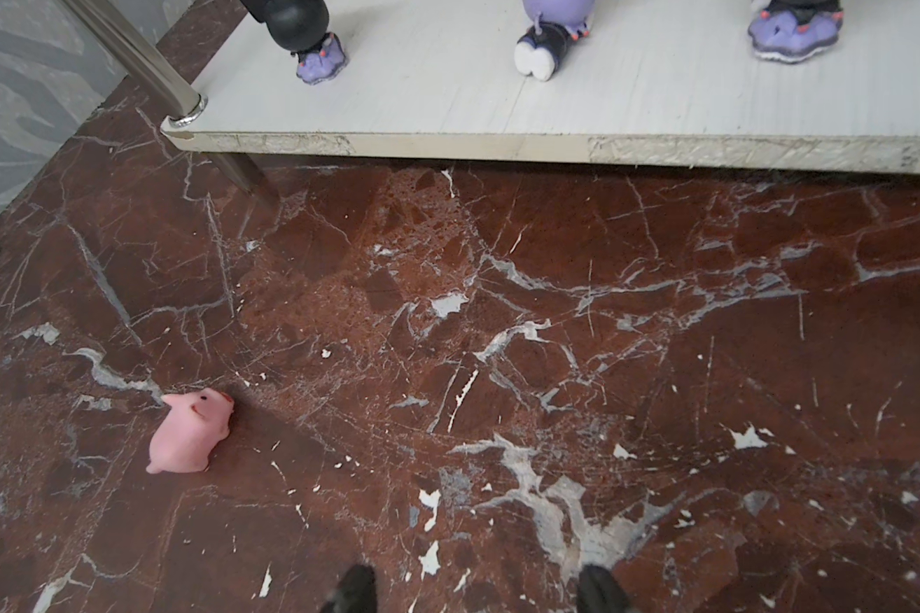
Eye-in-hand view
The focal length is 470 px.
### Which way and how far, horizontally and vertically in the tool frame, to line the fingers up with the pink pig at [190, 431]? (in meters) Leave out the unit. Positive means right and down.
(-0.151, 0.075)

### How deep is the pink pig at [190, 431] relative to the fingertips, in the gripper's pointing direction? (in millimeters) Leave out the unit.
136

